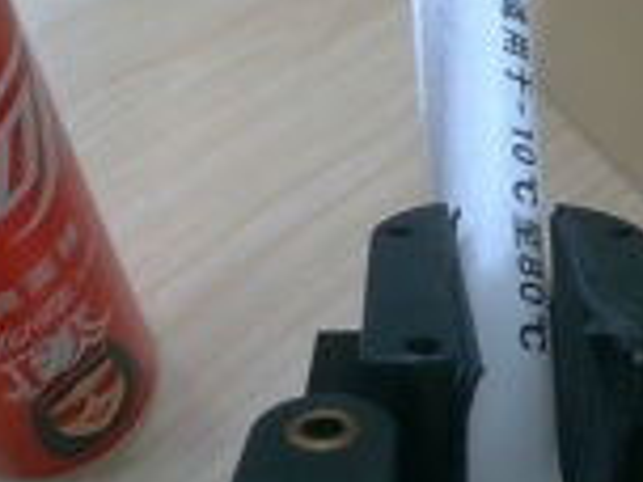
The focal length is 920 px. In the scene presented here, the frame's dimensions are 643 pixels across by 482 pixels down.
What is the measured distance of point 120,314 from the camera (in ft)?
0.711

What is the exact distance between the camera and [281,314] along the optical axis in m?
0.264

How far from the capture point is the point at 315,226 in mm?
280

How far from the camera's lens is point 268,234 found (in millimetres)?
280

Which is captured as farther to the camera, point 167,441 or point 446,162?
point 167,441

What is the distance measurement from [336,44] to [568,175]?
0.094 m

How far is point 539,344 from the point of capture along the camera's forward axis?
0.332ft

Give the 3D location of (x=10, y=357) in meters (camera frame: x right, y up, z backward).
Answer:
(-0.060, -0.023, -0.188)

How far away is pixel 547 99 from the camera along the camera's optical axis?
30.1 centimetres

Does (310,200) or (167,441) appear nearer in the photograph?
(167,441)

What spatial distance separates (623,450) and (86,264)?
137mm

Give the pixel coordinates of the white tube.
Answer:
(480, 35)

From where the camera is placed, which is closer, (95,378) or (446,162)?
(446,162)

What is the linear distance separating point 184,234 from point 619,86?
137 millimetres

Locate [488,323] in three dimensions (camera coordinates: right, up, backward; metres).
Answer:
(0.019, -0.009, -0.102)

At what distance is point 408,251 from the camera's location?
0.096 m

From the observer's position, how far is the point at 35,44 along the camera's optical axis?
327 mm

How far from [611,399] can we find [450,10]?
6.5cm
